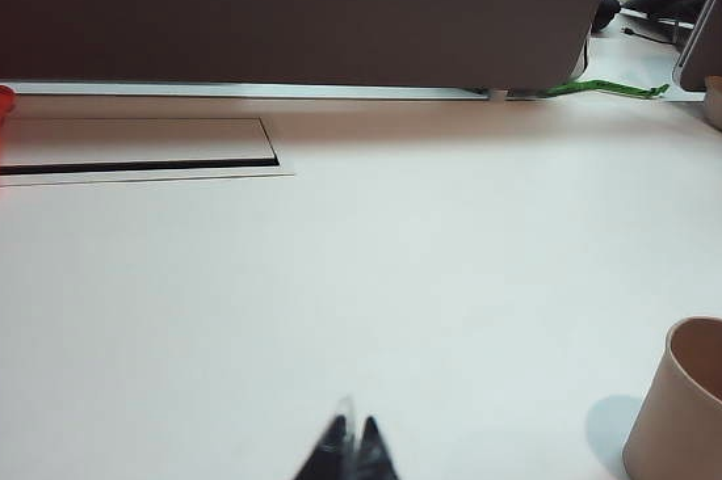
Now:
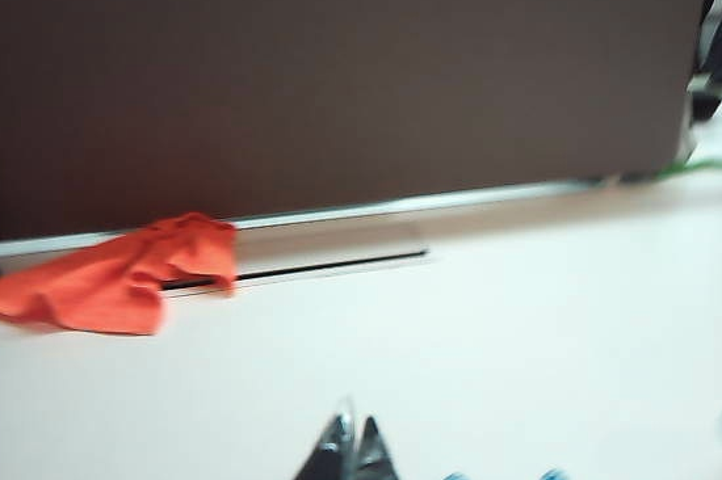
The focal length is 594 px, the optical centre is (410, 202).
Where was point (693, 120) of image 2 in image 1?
[586, 28]
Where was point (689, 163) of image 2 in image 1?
[577, 83]
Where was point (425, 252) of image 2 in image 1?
[274, 160]
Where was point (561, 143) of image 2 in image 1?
[452, 42]
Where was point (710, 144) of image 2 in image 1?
[599, 65]
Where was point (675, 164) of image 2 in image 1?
[564, 84]
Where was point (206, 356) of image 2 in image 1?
out of view
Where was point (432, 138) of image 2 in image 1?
[298, 11]
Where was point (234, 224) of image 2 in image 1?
[13, 87]
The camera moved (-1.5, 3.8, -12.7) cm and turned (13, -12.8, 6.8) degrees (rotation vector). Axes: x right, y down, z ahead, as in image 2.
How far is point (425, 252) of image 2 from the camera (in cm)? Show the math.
In image 1: (274, 160)
Lens distortion: small
Corrected for the turn = (274, 160) rotated by (-13, 12.8, -6.8) degrees = (413, 304)
Parallax in y = 304 − 252 = 52 px
Pixels from centre = 304 − 202 = 102 px
Depth = (focal length × move down − pixels from centre × move ahead) ÷ parallax = (594 × 3.8 − 102 × (-12.7)) ÷ 52 = (2257.2 − (-1295.4)) ÷ 52 = 3552.6 ÷ 52 = 68.3 cm
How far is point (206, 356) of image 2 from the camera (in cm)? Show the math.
In image 1: out of view, so can't triangulate
Depth by eye ≈ 51.6 cm
